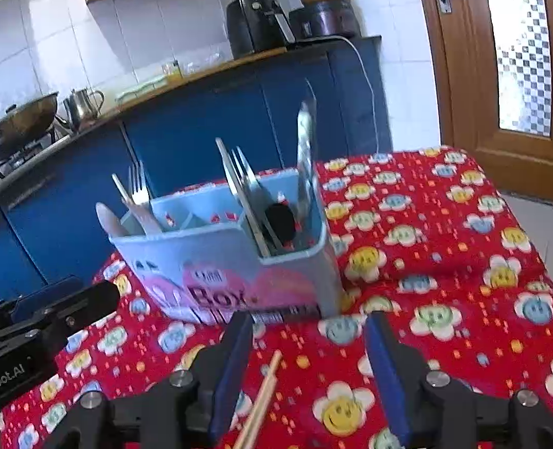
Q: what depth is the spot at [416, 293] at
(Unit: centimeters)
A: 25.5 cm
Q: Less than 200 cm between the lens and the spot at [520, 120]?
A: Yes
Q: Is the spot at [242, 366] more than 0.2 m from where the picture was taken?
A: No
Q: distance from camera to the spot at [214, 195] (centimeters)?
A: 27.8 cm
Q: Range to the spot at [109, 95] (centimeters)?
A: 107.5 cm
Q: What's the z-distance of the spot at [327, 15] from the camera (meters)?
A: 1.188 m
